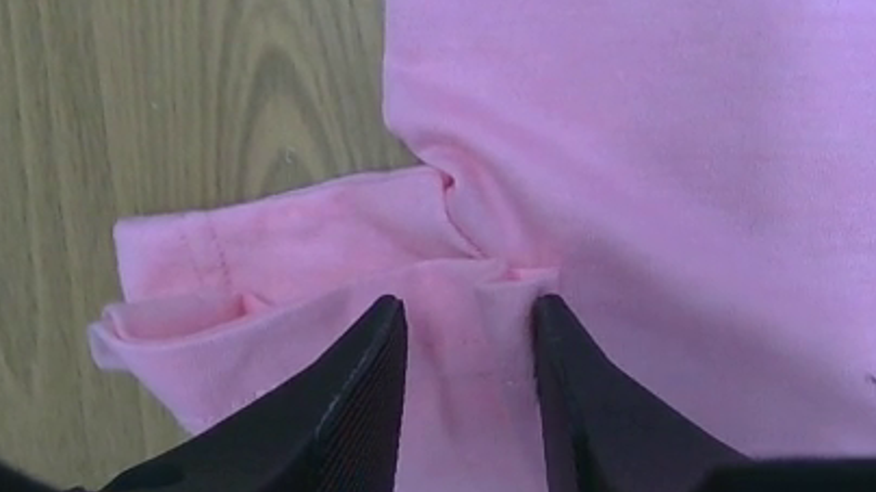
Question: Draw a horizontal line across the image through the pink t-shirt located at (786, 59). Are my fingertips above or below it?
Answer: below

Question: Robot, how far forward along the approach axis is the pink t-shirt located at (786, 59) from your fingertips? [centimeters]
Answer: 3.3 centimetres

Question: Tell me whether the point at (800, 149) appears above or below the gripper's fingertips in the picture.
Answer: above

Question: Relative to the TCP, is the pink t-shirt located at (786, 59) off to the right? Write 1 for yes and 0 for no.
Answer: 1

